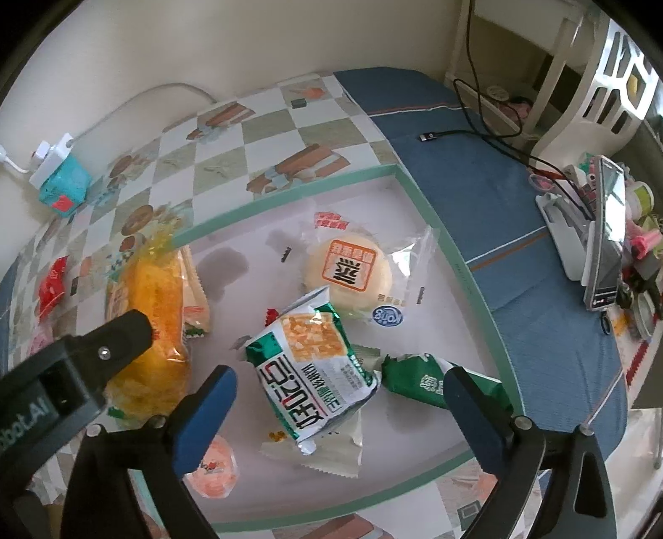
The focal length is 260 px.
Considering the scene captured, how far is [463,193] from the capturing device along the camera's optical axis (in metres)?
0.23

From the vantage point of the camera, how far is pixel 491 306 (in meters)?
0.18

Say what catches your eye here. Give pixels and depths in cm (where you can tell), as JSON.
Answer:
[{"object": "round bun packet", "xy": [350, 270], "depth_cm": 14.8}, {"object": "green-and-white packet", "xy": [312, 367], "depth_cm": 12.3}, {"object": "dark green packet", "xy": [421, 381], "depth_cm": 12.5}, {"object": "black cable", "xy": [480, 131]}, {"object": "stand", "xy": [561, 234]}]

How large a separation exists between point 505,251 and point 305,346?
0.20m

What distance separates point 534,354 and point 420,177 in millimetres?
202

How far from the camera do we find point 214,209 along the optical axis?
23.3cm

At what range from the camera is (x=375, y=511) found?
12.2 cm

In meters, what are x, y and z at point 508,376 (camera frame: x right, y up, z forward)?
(0.123, -0.072, 0.138)

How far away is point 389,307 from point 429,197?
0.14 m

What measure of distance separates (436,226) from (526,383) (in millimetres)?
154

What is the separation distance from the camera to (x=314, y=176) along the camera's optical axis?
0.797 feet

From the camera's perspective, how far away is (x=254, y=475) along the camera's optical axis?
0.14m

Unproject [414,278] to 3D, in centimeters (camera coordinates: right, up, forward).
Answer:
(5.1, -0.5, 15.2)

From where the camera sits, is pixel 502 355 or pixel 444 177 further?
pixel 444 177

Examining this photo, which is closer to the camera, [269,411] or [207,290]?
[269,411]

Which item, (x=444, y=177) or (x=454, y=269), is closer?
(x=454, y=269)

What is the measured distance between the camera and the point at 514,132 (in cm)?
28.7

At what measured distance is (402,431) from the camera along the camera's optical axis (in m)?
0.15
